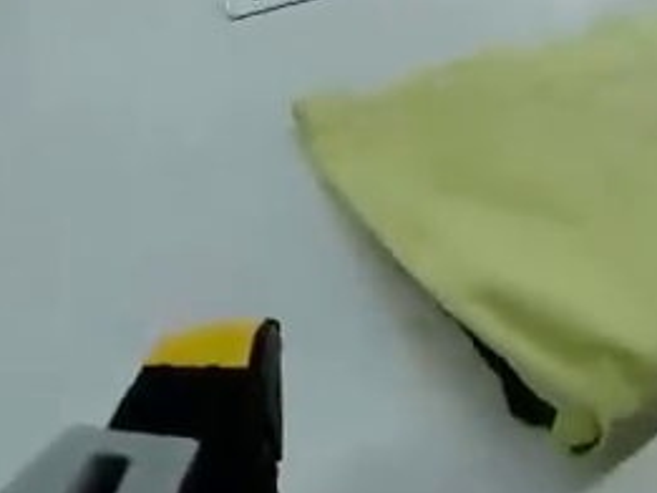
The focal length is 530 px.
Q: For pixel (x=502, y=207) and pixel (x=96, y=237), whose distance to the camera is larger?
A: pixel (x=96, y=237)
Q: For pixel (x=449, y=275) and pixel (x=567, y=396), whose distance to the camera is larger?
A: pixel (x=449, y=275)
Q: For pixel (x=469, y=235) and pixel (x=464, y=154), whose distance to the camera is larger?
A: pixel (x=464, y=154)
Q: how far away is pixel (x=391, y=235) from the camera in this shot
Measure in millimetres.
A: 211
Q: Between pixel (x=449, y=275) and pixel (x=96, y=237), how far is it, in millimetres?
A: 183
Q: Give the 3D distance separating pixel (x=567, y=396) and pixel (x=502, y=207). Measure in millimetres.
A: 90
